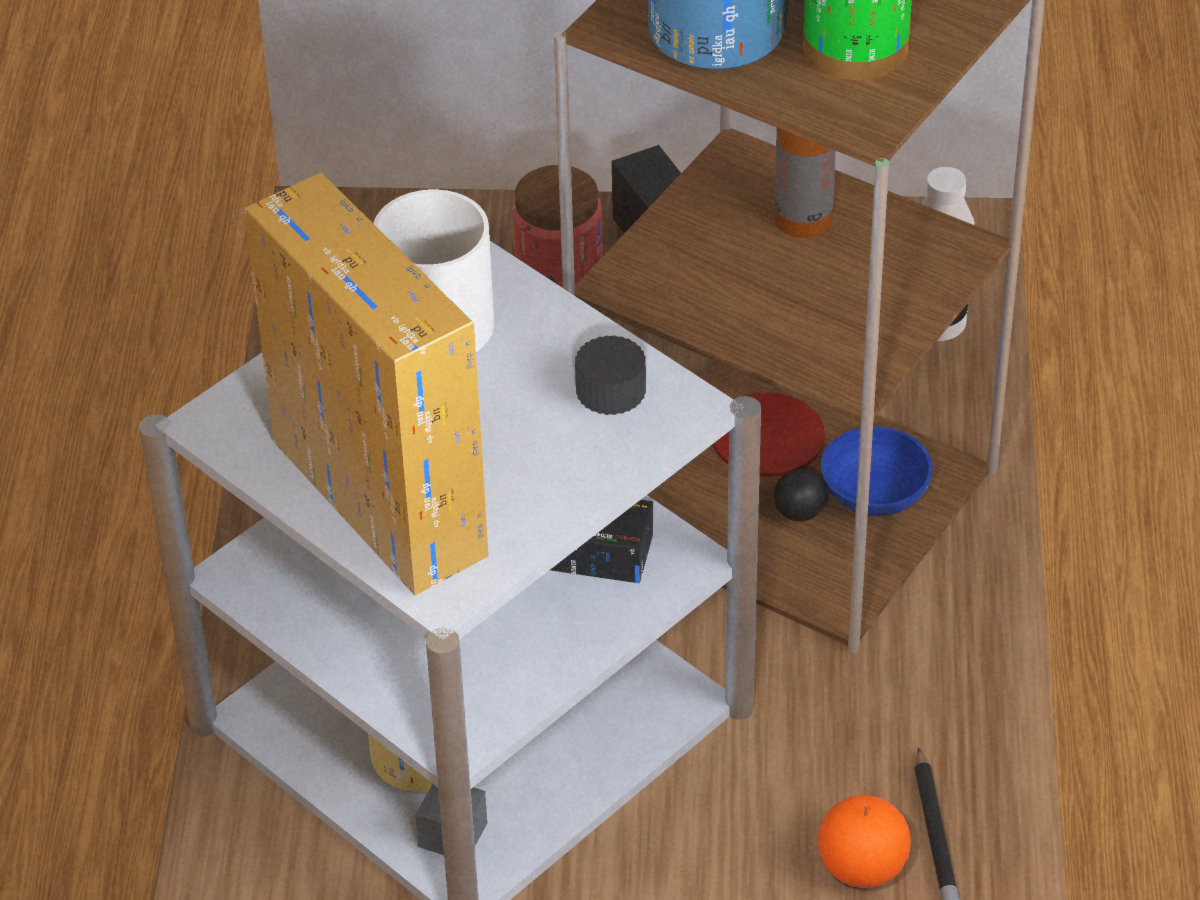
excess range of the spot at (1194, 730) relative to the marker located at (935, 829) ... 3.4 ft
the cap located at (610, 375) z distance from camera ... 7.0 ft
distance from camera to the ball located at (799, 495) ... 8.0 ft
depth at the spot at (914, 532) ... 8.1 ft
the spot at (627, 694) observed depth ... 7.7 ft
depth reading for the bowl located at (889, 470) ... 8.2 ft
